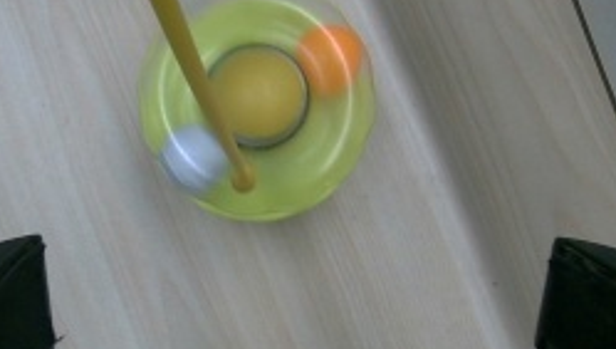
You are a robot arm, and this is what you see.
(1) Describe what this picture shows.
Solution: A green round dish holding a few round items sits on a pale wood-grain surface, with a yellow stick reaching over it and dark gripper fingers at the lower edges.
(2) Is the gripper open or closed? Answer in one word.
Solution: Open
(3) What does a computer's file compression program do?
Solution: It makes files take up less storage space by encoding their data more efficiently.
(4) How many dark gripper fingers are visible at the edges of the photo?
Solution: Two fingers
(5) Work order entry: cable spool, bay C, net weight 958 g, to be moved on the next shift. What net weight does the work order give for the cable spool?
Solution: 958 g
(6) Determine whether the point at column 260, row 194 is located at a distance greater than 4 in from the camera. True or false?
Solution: true
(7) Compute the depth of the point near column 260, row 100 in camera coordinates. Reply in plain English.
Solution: It's roughly 7.1 in from the lens.
